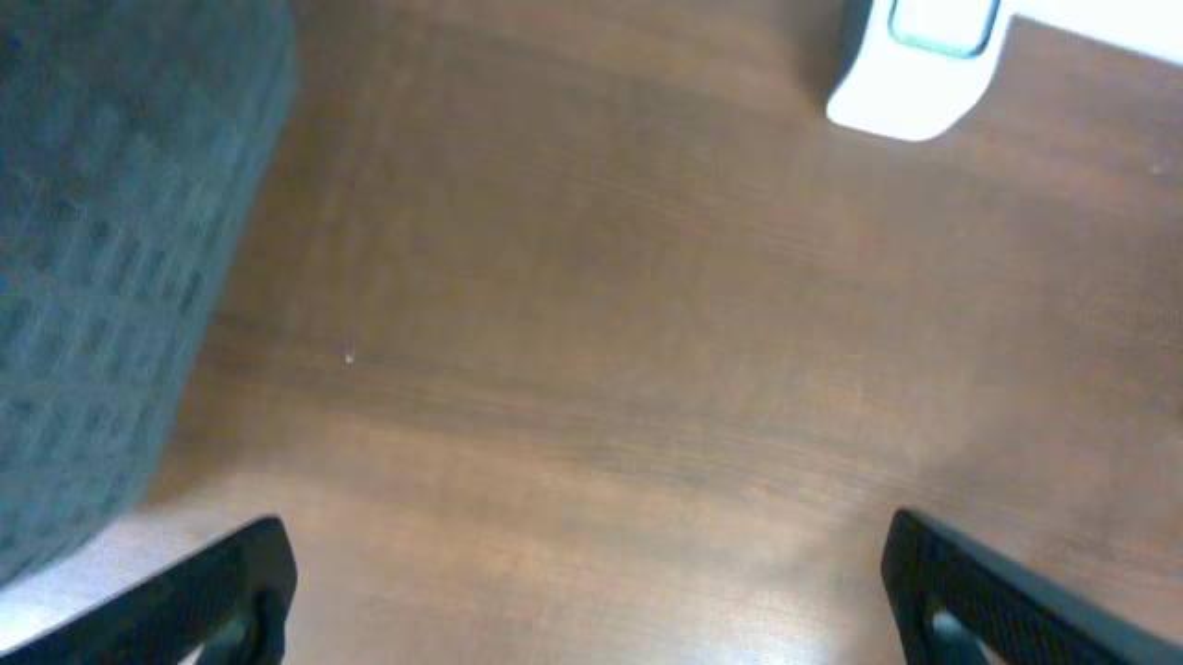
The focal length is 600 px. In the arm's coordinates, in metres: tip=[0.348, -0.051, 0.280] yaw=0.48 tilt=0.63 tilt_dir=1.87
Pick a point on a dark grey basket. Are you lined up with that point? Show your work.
Dark grey basket: at (150, 82)
Going straight down, the gripper lands at: (532, 460)
Offset right in the image: about -0.155 m
Offset up in the image: about 0.150 m
Image right, in the arm's axes = (cos(yaw), sin(yaw)) = (cos(0.48), sin(0.48)) = (0.887, 0.462)
Image up, in the arm's axes = (-sin(yaw), cos(yaw)) = (-0.462, 0.887)
Move = offset right * image right + offset up * image up = -0.155 * (0.887, 0.462) + 0.150 * (-0.462, 0.887) = (-0.207, 0.061) m
Goal = tip + move = (0.348, -0.051) + (-0.207, 0.061) = (0.141, 0.010) m
Length of the move = sqrt((-0.207)^2 + 0.061^2) = 0.216 m
Lined up (within 0.02 m)? 0.216 >= 0.02, so no
